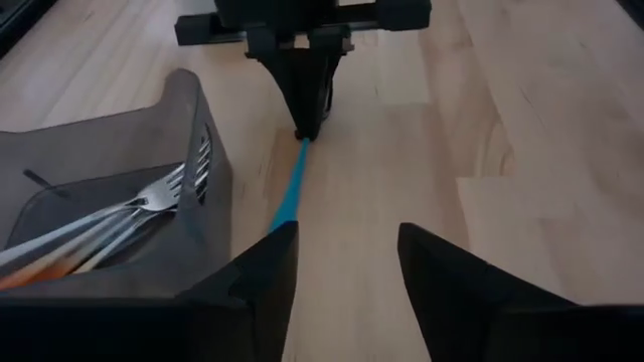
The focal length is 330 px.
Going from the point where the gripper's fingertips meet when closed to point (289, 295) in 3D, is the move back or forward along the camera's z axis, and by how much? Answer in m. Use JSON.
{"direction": "back", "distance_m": 0.019}

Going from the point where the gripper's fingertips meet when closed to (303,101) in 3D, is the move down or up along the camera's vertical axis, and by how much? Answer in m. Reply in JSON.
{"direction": "up", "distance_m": 0.084}

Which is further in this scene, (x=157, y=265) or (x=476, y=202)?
(x=476, y=202)

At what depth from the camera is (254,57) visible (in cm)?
23.3

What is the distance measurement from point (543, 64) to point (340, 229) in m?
0.24

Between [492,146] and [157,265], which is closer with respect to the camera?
[157,265]

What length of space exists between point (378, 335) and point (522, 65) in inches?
10.48

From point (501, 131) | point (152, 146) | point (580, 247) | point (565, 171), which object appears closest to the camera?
point (580, 247)

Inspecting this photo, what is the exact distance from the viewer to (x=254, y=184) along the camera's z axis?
253 mm

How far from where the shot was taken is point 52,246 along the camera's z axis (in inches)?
8.13

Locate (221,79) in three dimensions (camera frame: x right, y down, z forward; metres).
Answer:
(-0.105, -0.108, 0.333)

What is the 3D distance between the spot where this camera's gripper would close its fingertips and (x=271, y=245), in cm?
3.5

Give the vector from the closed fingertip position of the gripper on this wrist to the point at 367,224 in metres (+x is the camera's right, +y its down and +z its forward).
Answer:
(0.020, 0.008, 0.113)

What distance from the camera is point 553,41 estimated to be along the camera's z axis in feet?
1.00

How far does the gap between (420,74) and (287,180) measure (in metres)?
0.16

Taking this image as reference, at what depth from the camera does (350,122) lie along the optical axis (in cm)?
27.8

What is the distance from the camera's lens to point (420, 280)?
0.289ft

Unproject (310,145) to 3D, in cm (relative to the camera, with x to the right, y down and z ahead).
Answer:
(-1.1, -3.3, 26.8)

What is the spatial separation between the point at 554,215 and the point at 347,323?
151 mm

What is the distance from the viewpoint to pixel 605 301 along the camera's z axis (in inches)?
7.04

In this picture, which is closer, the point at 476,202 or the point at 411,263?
the point at 411,263

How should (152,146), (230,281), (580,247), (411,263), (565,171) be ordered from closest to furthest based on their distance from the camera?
(230,281) < (411,263) < (580,247) < (565,171) < (152,146)

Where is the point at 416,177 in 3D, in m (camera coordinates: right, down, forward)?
(0.068, -0.005, 0.239)

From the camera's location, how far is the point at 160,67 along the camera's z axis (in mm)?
359

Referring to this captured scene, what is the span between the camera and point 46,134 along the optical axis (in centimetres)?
24.5

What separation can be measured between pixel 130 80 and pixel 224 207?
22.8 cm

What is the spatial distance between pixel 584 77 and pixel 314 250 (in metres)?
0.27
